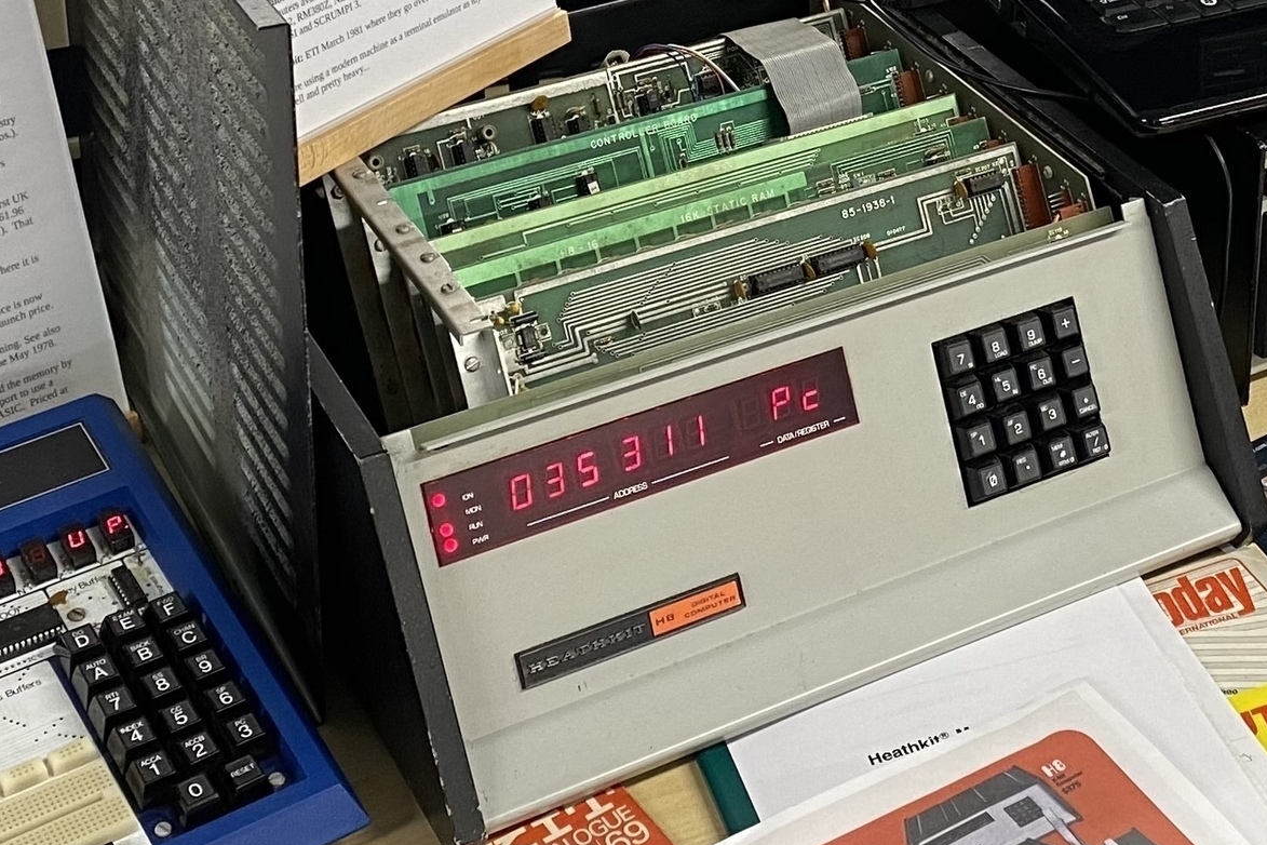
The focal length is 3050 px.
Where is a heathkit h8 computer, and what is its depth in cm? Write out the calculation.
Pixel: (740, 400)
Opposite edges: (328, 525), (1191, 260)
Size in pixels = sqrt((1191 - 328)^2 + (525 - 260)^2) = 903 px
Actual size ≈ 39.3 cm
Distance from the camera = focal length * actual size / size in pixels = 3050 * 39.3 / 903 = 132.7 cm
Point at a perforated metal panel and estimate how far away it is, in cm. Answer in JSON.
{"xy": [193, 200], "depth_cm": 132.8}
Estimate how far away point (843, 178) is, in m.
1.39
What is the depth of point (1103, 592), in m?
1.35
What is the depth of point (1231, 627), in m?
1.34
